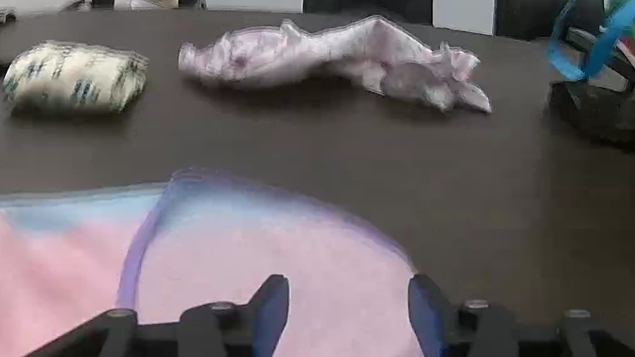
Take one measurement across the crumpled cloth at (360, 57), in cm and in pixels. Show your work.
True span ≈ 34.7 cm
Edges: (214, 41), (473, 71)
Span in pixels = sqrt((473 - 214)^2 + (71 - 41)^2) = 261 px
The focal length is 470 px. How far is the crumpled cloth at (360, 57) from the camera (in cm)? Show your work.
Depth = focal length * true span / span in pixels = 470 * 34.7 / 261 = 62.5 cm
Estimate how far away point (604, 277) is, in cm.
31.2
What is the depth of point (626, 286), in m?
0.304
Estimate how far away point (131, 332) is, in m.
0.078
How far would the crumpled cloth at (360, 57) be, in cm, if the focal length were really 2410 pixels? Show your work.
Depth = focal length * true span / span in pixels = 2410 * 34.7 / 261 = 320.4 cm
